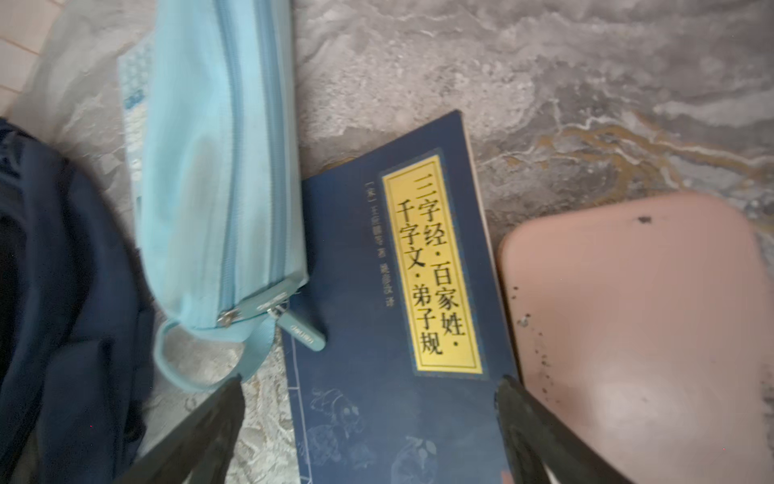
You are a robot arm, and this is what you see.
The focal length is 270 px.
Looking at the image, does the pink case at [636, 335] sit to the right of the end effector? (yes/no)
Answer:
yes
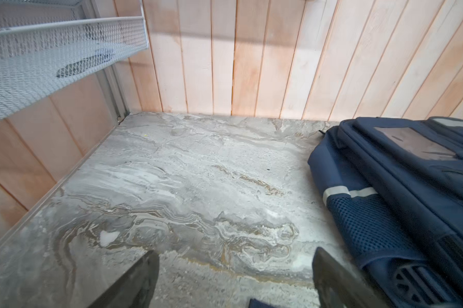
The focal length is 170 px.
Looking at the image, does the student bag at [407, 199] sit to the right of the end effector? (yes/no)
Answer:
yes
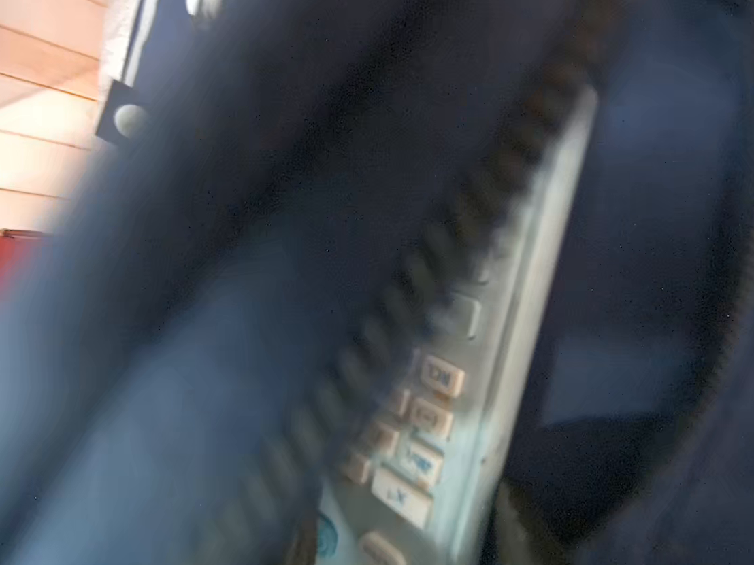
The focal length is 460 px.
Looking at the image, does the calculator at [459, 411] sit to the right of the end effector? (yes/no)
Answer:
yes
